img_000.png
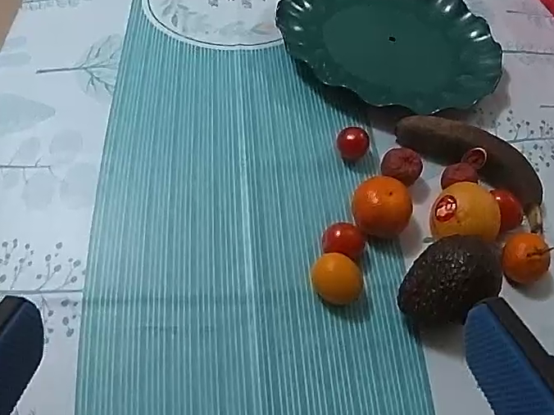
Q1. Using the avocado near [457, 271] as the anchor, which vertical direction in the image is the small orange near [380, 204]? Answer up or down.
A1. up

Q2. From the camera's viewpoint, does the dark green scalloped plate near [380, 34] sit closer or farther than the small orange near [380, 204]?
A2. farther

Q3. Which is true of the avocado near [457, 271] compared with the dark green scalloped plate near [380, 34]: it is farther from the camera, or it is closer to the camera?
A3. closer

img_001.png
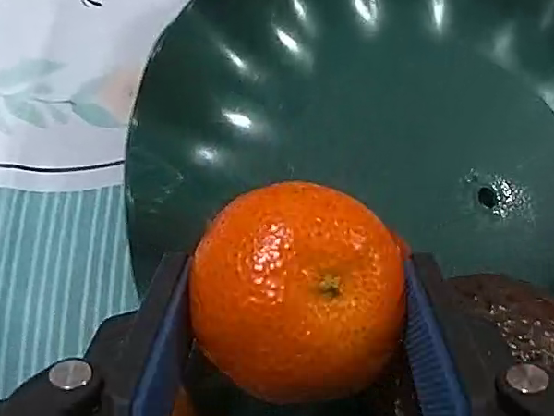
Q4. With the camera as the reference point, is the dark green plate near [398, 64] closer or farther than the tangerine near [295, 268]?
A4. farther

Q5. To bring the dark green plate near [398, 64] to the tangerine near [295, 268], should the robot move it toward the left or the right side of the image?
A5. left

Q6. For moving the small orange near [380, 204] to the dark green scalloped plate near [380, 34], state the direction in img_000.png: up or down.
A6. up

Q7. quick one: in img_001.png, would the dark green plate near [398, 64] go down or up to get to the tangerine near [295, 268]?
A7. down

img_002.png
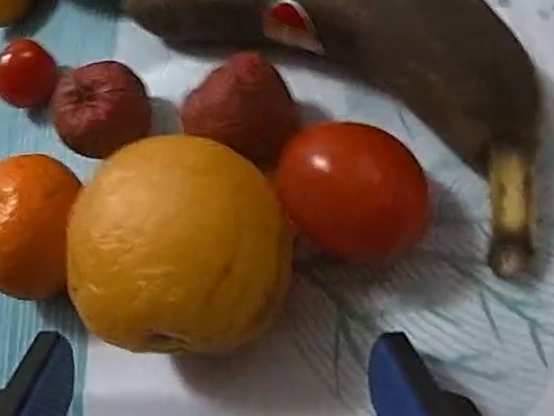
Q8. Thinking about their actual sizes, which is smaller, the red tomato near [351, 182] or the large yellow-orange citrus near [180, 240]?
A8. red tomato

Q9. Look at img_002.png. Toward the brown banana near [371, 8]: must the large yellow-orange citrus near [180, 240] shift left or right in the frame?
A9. right

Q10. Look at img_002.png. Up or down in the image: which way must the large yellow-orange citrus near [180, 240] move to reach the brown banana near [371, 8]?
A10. up

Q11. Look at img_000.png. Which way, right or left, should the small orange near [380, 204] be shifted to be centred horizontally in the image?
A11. left

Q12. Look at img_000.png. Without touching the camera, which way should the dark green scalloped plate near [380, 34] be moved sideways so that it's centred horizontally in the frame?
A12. left

